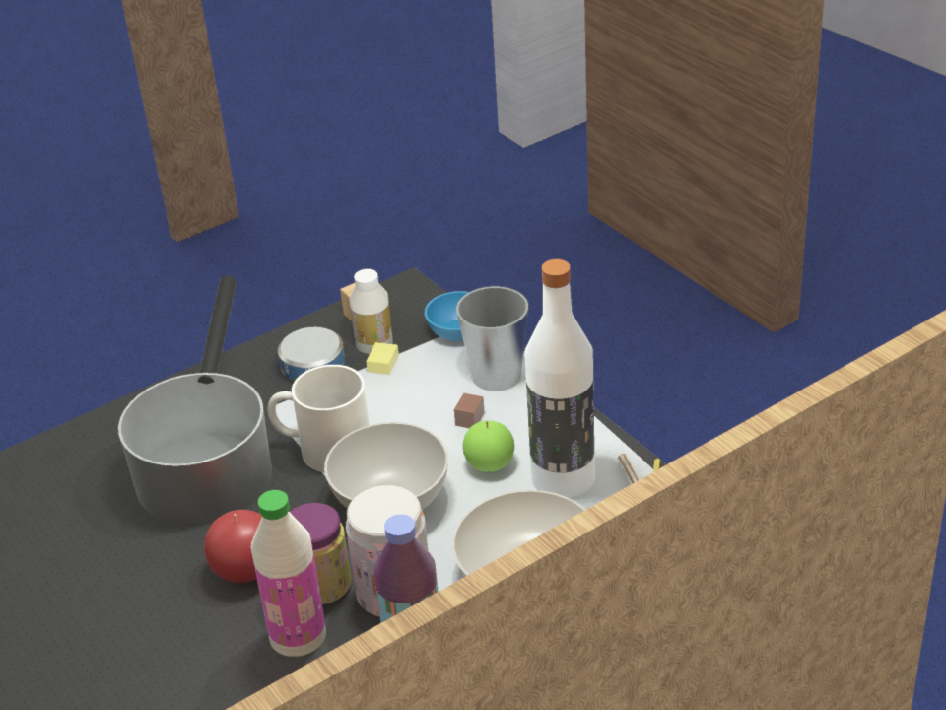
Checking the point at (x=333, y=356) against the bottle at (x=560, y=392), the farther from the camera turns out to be the point at (x=333, y=356).
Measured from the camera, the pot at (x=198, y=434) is 199 centimetres away.
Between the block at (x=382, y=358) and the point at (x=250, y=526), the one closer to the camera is the point at (x=250, y=526).
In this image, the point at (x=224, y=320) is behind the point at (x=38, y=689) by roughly 32 centimetres.
